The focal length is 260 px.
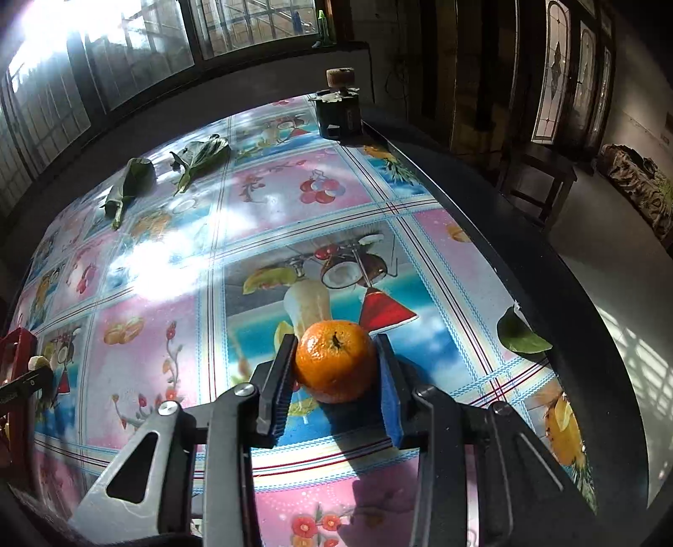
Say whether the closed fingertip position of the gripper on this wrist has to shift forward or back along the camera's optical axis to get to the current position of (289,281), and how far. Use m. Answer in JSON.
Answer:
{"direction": "forward", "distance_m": 0.033}

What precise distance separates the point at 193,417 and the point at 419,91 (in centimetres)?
146.4

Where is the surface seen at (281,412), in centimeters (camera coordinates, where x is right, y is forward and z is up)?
(-1.7, 7.5, -4.4)

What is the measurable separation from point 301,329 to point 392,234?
0.091m

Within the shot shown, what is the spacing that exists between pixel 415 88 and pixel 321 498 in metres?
1.472

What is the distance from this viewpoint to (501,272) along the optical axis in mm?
142

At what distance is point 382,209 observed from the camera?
0.195 meters

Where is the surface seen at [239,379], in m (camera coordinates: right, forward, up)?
(-0.050, 0.125, -0.055)

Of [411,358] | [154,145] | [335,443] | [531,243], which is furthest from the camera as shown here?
[154,145]

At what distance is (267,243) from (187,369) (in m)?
0.105

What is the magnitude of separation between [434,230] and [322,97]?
227 mm

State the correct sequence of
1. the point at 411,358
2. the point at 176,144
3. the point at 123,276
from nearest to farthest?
the point at 411,358 < the point at 123,276 < the point at 176,144

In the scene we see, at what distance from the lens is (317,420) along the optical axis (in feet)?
0.359

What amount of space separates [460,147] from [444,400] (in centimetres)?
135.6

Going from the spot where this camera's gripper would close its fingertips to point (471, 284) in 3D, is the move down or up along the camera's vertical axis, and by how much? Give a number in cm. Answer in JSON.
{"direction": "up", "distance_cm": 3.2}

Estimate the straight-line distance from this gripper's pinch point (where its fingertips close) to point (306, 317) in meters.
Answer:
0.027

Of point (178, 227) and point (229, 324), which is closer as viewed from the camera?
point (229, 324)

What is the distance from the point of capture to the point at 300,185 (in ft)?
0.755

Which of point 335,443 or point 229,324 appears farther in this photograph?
point 229,324

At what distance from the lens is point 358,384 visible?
3.85 inches

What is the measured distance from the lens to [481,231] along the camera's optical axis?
0.157 metres

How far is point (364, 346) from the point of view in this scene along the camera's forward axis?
0.332 ft

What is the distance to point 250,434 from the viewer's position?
62 millimetres

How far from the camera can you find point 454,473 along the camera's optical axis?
0.140 ft

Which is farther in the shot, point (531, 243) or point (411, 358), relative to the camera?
point (531, 243)

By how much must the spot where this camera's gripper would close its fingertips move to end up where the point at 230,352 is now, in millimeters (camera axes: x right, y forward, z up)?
(-60, 7, -7)

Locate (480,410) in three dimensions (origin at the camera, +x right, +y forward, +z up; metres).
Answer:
(0.049, 0.067, -0.044)
